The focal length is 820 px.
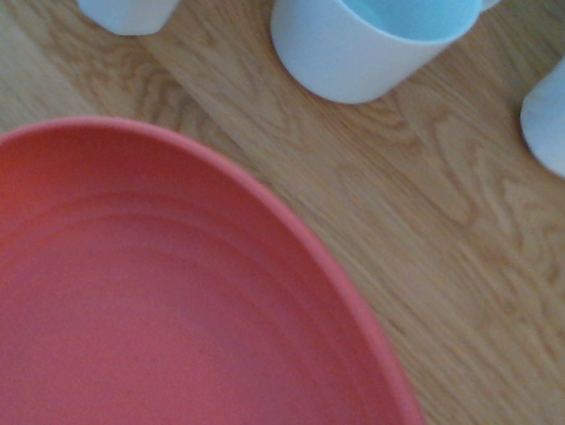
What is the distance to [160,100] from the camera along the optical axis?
43.8 centimetres

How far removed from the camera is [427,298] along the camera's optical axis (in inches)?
17.70

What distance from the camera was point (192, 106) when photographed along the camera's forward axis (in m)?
0.443

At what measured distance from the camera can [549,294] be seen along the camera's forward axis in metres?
0.480

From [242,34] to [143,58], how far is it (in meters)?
0.063

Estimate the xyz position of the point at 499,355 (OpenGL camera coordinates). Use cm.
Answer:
(11.6, -7.6, -45.3)

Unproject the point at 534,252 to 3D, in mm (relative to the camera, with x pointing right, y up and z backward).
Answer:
(146, -23, -489)

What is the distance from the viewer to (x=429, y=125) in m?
0.494

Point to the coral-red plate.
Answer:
(110, 341)

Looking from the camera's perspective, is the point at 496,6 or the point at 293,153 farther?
the point at 496,6

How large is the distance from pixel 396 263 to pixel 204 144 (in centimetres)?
12.3

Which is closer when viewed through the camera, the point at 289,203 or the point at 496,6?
the point at 289,203

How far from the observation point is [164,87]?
44.2cm

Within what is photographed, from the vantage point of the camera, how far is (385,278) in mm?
445

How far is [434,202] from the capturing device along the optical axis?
476mm

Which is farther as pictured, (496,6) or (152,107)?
(496,6)

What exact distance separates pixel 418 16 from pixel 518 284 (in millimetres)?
161

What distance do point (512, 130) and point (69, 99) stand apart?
0.885ft
